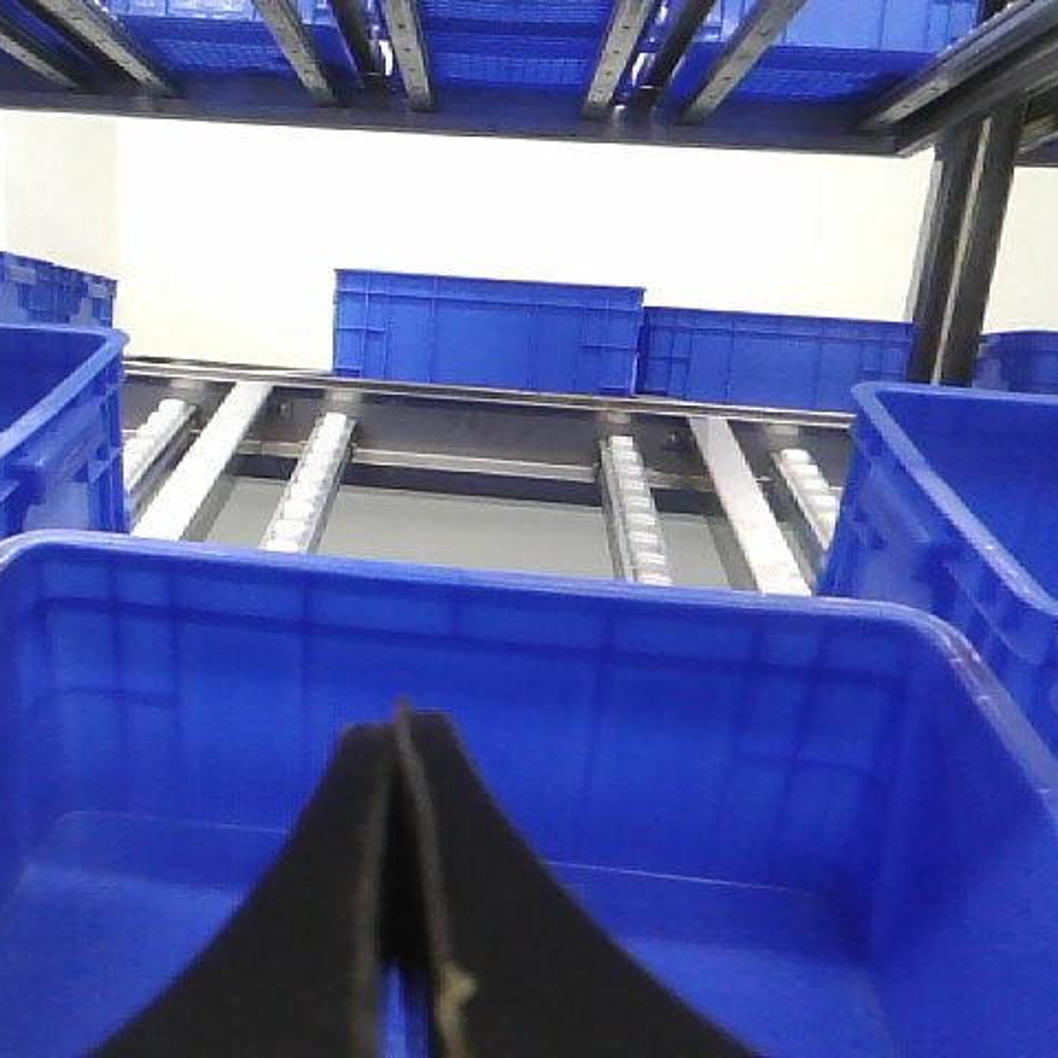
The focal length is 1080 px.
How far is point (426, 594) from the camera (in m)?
0.48
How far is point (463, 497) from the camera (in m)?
1.11
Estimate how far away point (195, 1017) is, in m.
0.07
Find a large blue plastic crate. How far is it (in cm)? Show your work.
Position in the image: (408, 329)
Endpoints: (336, 323), (635, 342)
Span in the image = √((635 − 336)² + (342 − 323)²) = 300 px
Physical span ≈ 39.7 cm
Distance = focal length × physical span ÷ span in the image = 1080 × 39.7 ÷ 300 = 142.9 cm
